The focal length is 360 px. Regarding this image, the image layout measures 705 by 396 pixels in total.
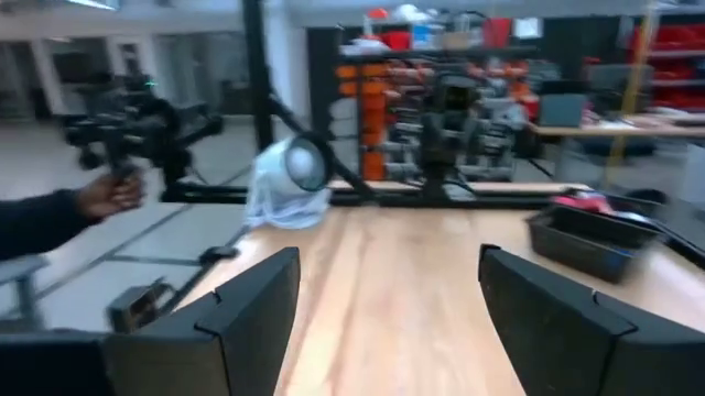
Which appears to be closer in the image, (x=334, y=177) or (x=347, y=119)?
(x=334, y=177)

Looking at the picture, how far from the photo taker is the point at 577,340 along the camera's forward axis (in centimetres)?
6.5

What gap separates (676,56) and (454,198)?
4020mm

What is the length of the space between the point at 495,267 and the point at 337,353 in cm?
32.2

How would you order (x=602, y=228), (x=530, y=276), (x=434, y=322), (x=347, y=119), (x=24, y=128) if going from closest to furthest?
(x=530, y=276) → (x=434, y=322) → (x=602, y=228) → (x=347, y=119) → (x=24, y=128)

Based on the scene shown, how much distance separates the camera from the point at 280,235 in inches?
25.69

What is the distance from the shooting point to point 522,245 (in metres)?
0.586

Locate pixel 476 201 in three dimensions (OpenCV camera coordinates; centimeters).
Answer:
(25.5, 0.5, 74.2)

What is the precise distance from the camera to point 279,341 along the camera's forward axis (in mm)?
86

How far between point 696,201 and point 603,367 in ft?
12.562

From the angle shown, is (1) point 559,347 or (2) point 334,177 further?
(2) point 334,177

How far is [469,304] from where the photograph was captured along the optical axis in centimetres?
44.6

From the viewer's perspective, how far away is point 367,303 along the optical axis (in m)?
0.455

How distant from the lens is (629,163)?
318.0 centimetres

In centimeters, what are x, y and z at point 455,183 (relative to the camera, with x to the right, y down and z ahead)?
(22.3, -3.6, 78.6)

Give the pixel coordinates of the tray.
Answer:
[600, 244]

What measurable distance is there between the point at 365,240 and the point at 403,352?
26.5 centimetres

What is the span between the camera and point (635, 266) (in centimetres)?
48.1
